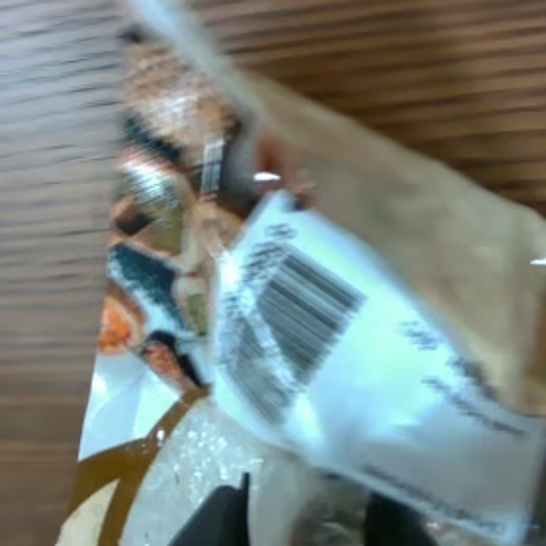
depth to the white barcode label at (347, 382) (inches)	3.6
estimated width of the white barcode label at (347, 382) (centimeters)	2.8
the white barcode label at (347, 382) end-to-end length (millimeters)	58
